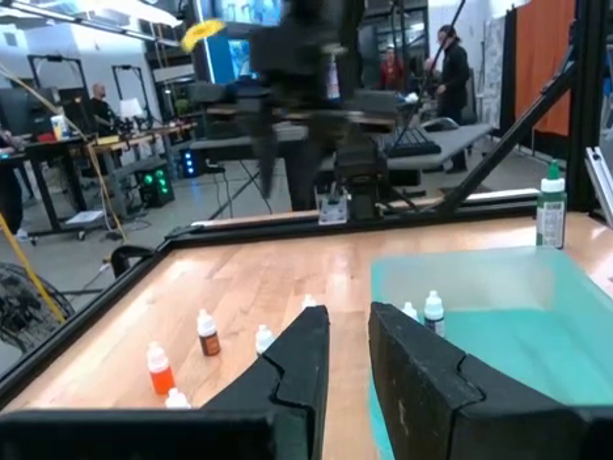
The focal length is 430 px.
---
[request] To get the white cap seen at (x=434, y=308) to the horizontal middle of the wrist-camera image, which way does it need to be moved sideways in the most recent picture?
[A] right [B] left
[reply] [B]
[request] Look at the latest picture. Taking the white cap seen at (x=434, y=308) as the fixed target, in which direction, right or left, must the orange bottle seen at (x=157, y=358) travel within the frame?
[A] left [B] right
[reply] [B]
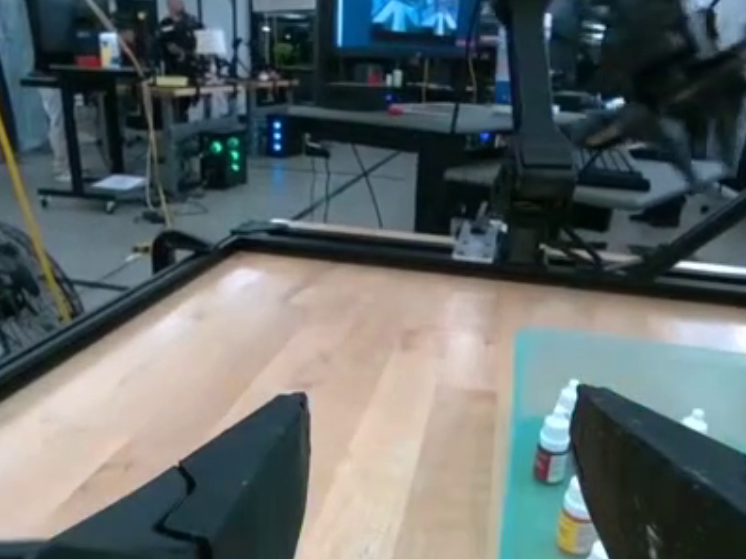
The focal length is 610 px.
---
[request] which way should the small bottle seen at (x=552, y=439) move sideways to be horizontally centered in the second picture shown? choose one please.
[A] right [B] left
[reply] [B]
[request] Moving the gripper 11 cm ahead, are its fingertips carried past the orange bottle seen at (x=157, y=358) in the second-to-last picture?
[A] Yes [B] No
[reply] [B]
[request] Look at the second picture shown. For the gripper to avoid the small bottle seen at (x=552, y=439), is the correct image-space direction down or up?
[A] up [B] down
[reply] [A]
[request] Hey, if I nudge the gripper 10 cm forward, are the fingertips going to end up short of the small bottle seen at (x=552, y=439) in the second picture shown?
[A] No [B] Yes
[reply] [B]
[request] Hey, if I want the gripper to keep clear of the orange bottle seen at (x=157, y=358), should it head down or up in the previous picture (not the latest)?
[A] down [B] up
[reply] [B]
